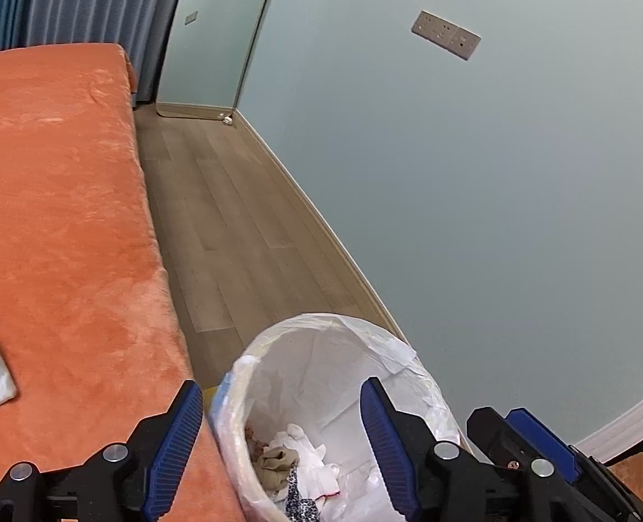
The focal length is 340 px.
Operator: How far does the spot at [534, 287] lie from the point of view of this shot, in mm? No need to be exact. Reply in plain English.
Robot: The photo places the spot at [534, 287] at a depth of 759mm.
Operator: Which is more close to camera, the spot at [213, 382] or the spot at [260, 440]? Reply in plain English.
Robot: Out of the spot at [213, 382] and the spot at [260, 440], closest to the camera is the spot at [260, 440].
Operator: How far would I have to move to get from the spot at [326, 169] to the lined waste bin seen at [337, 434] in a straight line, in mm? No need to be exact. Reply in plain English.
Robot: Measured in 3D, the distance from the spot at [326, 169] to the lined waste bin seen at [337, 434] is 1092mm.
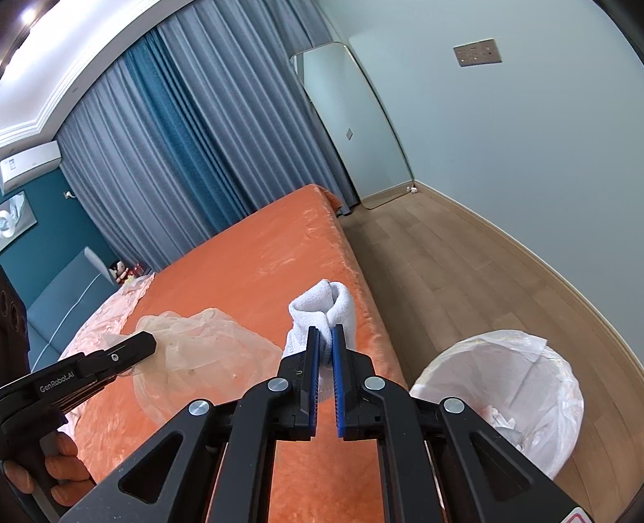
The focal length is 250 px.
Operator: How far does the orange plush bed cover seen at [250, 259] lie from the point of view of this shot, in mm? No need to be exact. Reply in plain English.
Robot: The photo places the orange plush bed cover seen at [250, 259] at a depth of 1001mm.
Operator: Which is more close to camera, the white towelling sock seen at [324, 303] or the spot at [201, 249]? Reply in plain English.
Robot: Out of the white towelling sock seen at [324, 303] and the spot at [201, 249], closest to the camera is the white towelling sock seen at [324, 303].
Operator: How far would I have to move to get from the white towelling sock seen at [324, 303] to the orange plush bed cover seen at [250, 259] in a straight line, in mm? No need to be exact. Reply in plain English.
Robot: Measured in 3D, the distance from the white towelling sock seen at [324, 303] to the orange plush bed cover seen at [250, 259] is 912mm.
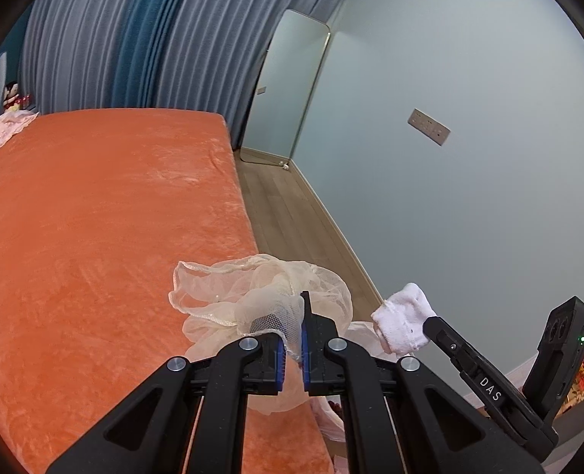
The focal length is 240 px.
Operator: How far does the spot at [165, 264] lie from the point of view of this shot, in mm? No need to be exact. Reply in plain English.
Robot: The photo places the spot at [165, 264] at a depth of 436mm.
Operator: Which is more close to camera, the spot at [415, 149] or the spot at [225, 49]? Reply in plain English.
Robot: Out of the spot at [415, 149] and the spot at [225, 49], closest to the camera is the spot at [415, 149].
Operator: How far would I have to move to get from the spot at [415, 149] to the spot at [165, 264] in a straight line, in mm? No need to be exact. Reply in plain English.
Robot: Measured in 3D, the distance from the spot at [415, 149] to the spot at [165, 264] is 1145mm.
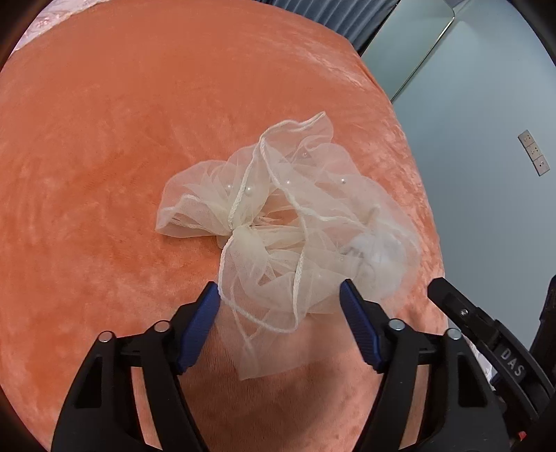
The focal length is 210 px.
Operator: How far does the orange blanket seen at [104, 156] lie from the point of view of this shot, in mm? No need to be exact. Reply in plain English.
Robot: The photo places the orange blanket seen at [104, 156] at a depth of 128mm.
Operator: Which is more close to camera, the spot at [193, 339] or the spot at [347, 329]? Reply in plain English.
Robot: Out of the spot at [193, 339] and the spot at [347, 329], closest to the camera is the spot at [193, 339].
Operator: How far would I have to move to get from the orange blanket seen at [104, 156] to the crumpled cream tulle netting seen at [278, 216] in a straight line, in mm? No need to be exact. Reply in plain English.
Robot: Measured in 3D, the distance from the orange blanket seen at [104, 156] to the crumpled cream tulle netting seen at [278, 216] is 156mm.
